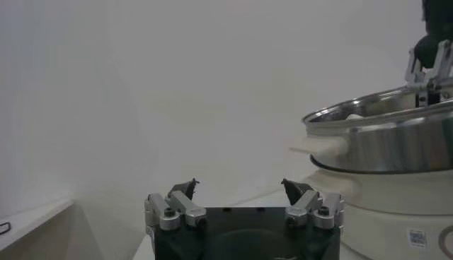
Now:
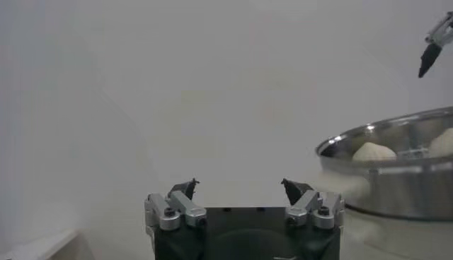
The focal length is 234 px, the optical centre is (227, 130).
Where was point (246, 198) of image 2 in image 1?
[237, 172]
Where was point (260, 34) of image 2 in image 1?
[255, 12]
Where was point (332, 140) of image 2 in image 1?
[319, 113]
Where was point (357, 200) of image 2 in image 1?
[335, 159]
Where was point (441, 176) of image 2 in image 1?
[409, 132]
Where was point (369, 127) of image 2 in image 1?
[354, 102]
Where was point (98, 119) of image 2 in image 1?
[93, 91]
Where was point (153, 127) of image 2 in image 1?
[148, 100]
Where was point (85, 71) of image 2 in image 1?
[81, 42]
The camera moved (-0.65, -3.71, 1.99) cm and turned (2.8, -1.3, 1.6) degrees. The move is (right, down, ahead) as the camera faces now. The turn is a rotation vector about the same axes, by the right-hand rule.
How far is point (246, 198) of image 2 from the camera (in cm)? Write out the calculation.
Same point in image 1: (237, 172)
Lens distortion: small
With the camera's turn undone = (237, 172) rotated by (-2.8, 1.3, -1.6) degrees = (244, 184)
Shift in y = 184 - 198 = -14 px
Pixels from centre = 184 - 130 = 54 px
Depth = (focal length × move down - pixels from centre × move ahead) / shift = (234 × (-3.71) - 54 × 1.99) / (-14) = (-868.14 - 107.46) / (-14) = -975.6 / (-14) = 69.7 cm
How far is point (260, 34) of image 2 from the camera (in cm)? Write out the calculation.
Same point in image 1: (255, 12)
Lens distortion: small
With the camera's turn undone = (255, 12) rotated by (-2.8, 1.3, -1.6) degrees = (257, 25)
Shift in y = 25 - 34 = -9 px, too small to triangulate
Estimated depth ≈ 64.4 cm
